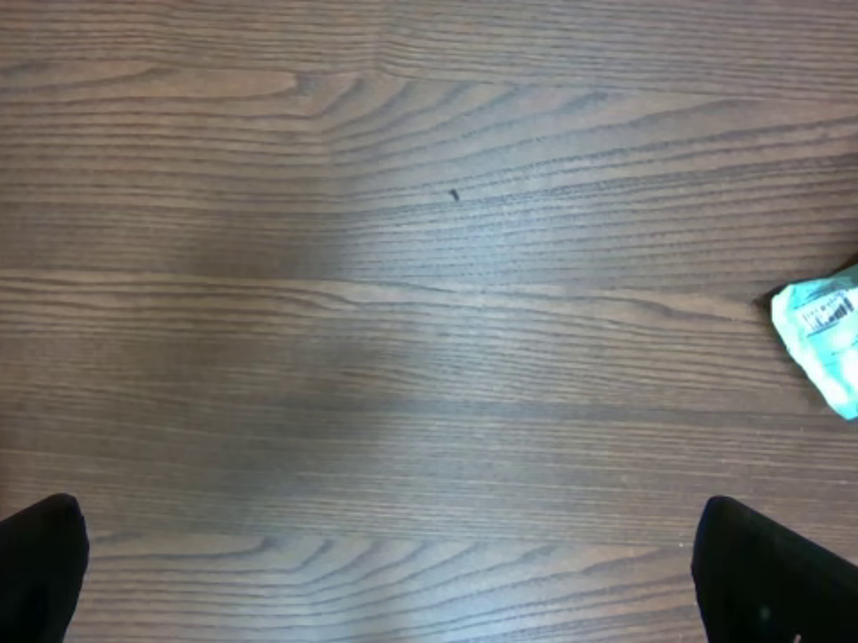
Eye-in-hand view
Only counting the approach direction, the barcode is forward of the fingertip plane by twenty-four centimetres.
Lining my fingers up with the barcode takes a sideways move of twenty-six centimetres right.
